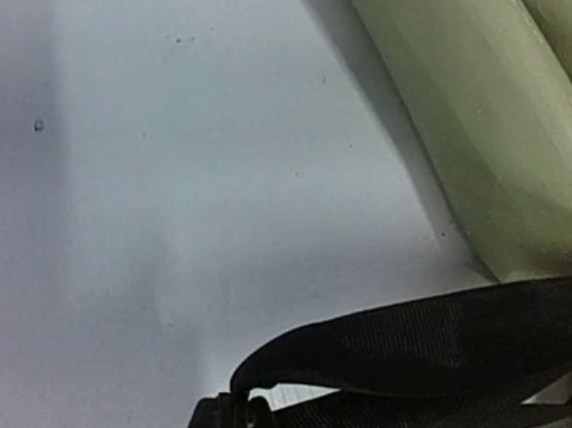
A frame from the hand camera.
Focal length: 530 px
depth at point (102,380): 0.162 m.
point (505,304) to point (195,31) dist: 0.147 m.
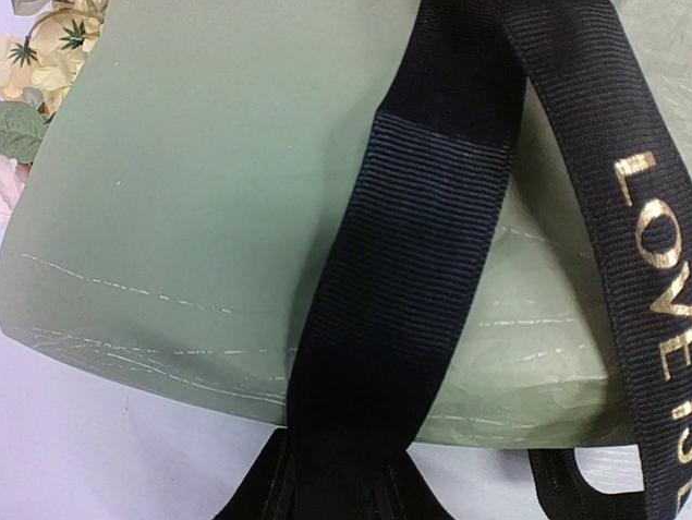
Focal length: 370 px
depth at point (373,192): 0.071 m.
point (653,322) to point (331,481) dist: 0.071 m.
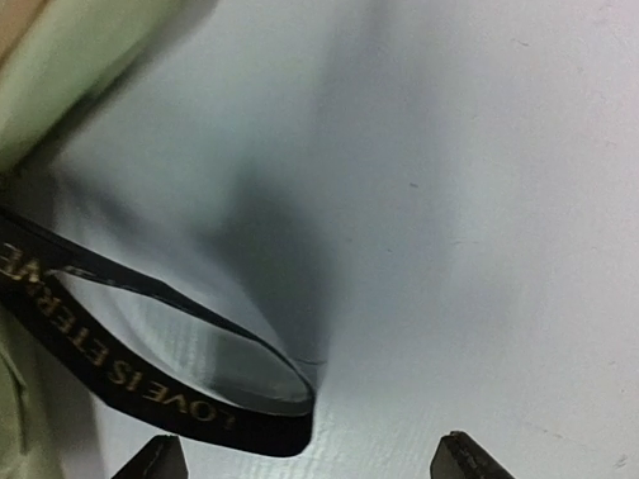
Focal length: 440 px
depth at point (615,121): 0.152 m.
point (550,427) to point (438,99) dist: 0.140 m.
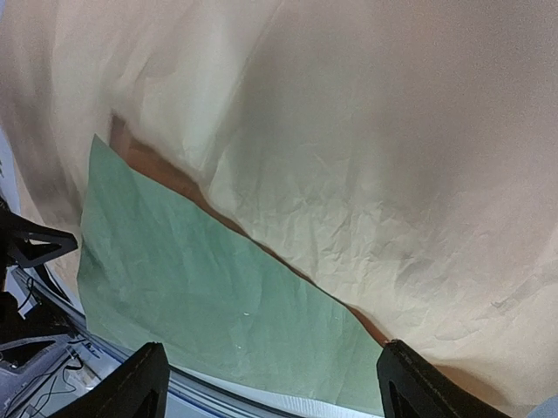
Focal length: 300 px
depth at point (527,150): 0.077 m.
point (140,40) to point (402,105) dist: 0.121 m.
